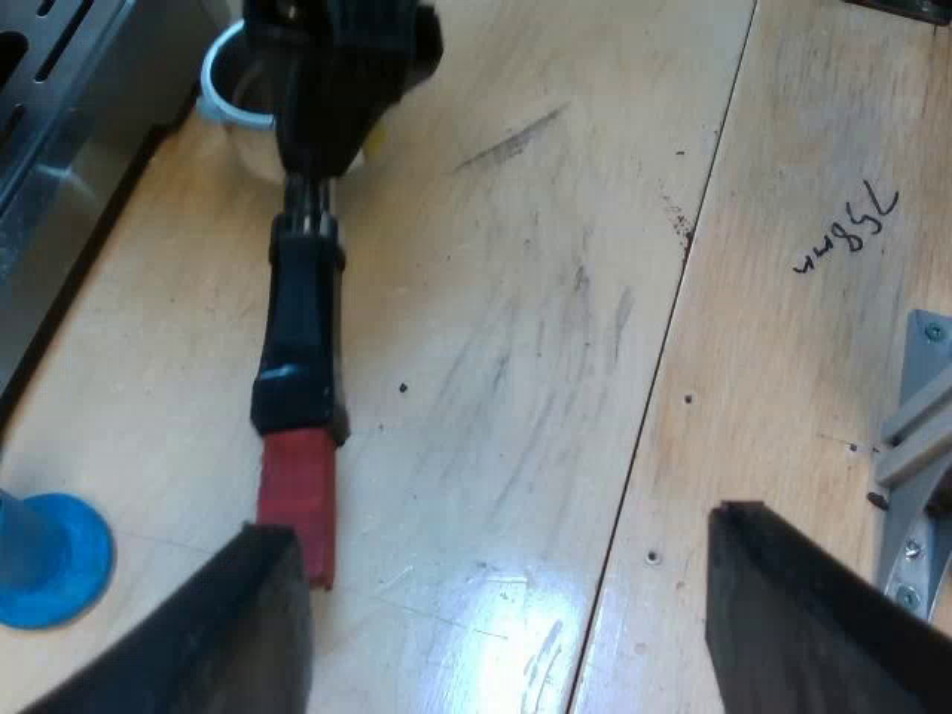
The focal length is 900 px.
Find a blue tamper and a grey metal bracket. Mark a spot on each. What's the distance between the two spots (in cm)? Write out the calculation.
Blue tamper: pixel (54, 539), depth ≈ 32.2 cm
Grey metal bracket: pixel (917, 531), depth ≈ 34.5 cm
Offset across the image ≈ 31.6 cm
Depth offset = 34.5 − 32.2 = 2.3 cm
Total distance = √(offset across the image² + depth offset²) = √(31.6² + 2.3²) = 31.7 cm
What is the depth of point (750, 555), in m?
0.102
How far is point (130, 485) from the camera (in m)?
0.361
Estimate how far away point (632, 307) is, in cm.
40.2
